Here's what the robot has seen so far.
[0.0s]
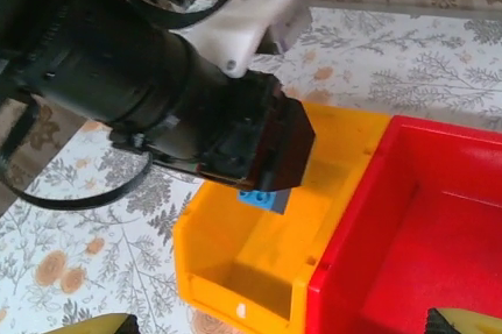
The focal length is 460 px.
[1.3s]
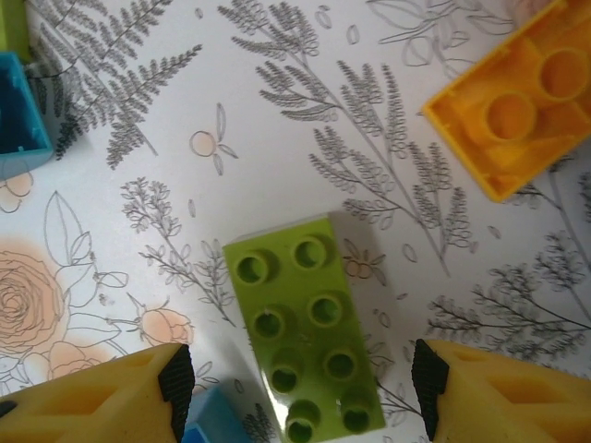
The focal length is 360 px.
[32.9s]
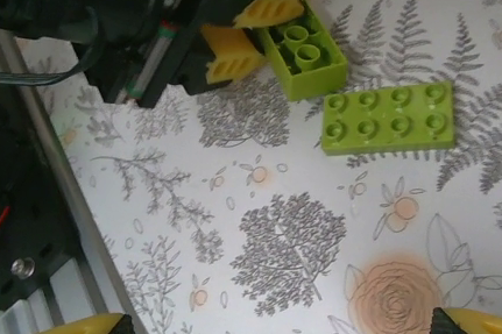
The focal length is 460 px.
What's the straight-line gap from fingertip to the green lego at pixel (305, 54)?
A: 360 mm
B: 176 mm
B: 176 mm
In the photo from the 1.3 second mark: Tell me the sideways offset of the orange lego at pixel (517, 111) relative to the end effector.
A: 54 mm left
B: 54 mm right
B: 54 mm right
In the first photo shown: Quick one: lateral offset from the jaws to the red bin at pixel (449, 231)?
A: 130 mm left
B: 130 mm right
B: 130 mm right
